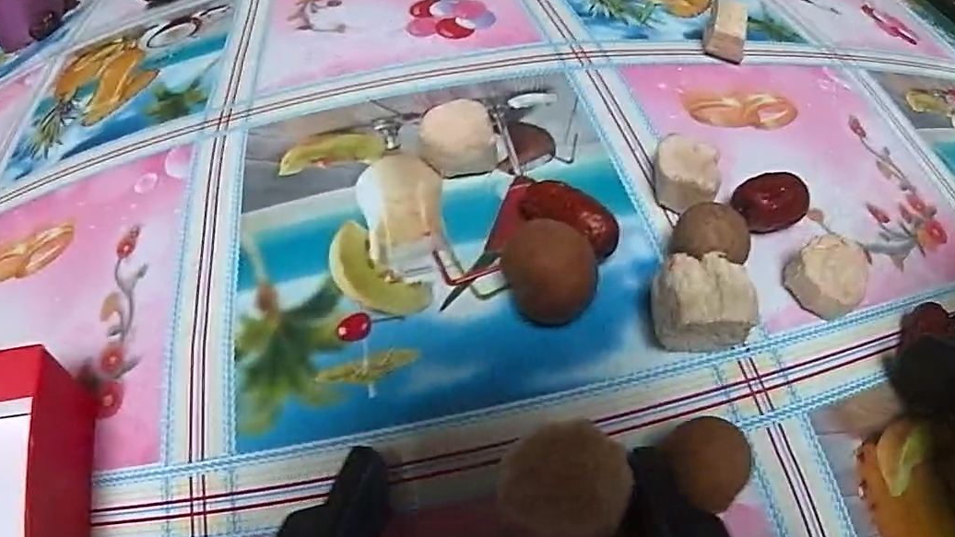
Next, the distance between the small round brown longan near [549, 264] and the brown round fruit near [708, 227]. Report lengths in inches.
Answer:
1.8
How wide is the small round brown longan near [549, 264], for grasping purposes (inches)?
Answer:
0.9
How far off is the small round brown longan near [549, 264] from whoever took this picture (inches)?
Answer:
5.2
